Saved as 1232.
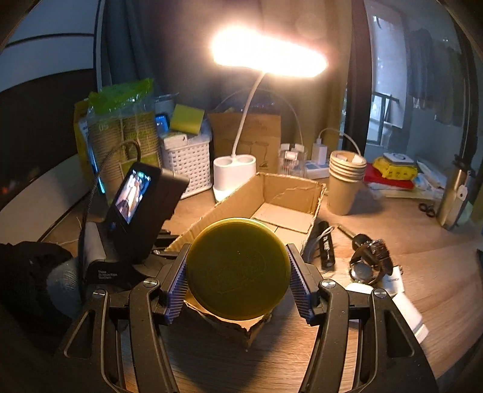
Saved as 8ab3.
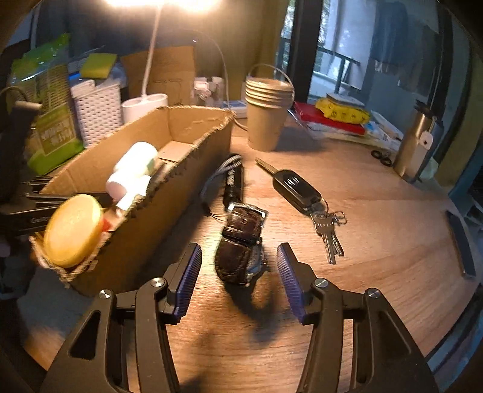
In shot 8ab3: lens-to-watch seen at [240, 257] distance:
4.1 inches
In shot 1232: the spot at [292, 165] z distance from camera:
13.7 inches
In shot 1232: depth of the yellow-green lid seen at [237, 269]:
3.6 inches
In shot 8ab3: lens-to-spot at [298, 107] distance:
15.9 inches
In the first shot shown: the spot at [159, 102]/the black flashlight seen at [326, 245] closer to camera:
The black flashlight seen at [326, 245]
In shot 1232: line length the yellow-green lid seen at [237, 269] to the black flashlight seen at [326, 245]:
7.9 inches
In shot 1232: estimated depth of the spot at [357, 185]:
11.3 inches
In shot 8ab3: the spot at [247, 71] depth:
15.2 inches
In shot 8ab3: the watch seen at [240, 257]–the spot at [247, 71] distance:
17.7 inches
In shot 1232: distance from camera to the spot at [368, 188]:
15.7 inches
